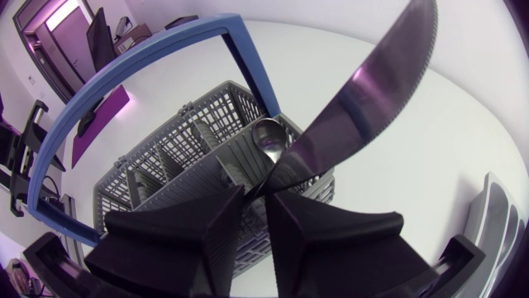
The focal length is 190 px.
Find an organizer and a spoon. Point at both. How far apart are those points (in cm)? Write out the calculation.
Organizer: at (183, 175), depth ≈ 14.9 cm
Spoon: at (269, 133), depth ≈ 15.5 cm
Offset across the image ≈ 8.1 cm
Depth offset = 15.5 − 14.9 = 0.6 cm
Total distance = √(offset across the image² + depth offset²) = √(8.1² + 0.6²) = 8.1 cm
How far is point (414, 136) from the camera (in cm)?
22.2
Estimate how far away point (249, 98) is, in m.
0.181
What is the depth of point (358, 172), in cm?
22.2
